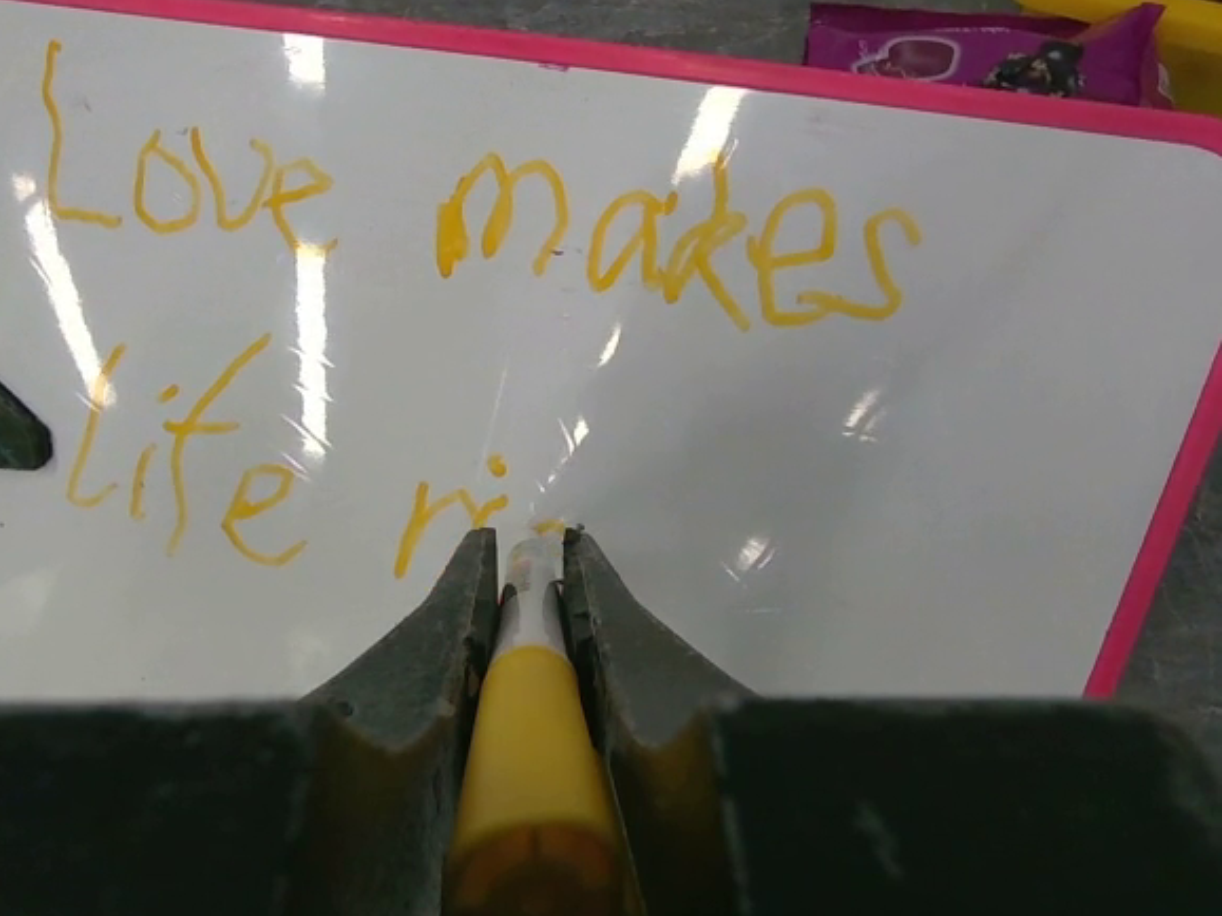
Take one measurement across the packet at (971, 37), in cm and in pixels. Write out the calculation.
Actual size ≈ 12.7 cm
Endpoints: (810, 21), (1156, 56)
Size in pixels = √((1156 - 810)² + (56 - 21)²) = 348 px
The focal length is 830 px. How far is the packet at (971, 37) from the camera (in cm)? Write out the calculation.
Distance from the camera = focal length × actual size / size in pixels = 830 × 12.7 / 348 = 30.3 cm
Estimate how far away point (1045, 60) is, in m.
0.29
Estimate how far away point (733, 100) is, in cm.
18.5
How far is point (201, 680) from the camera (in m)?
0.26
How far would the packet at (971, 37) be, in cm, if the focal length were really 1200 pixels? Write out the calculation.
Distance from the camera = focal length × actual size / size in pixels = 1200 × 12.7 / 348 = 43.8 cm
